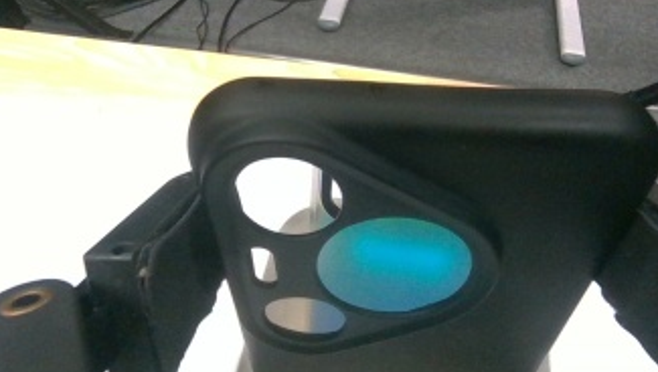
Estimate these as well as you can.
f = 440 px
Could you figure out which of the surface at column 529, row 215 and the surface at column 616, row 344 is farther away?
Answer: surface at column 616, row 344
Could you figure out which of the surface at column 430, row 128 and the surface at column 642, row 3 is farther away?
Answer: surface at column 642, row 3
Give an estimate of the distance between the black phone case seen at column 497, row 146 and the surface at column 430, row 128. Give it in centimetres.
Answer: 1.1
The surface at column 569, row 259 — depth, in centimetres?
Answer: 7.9
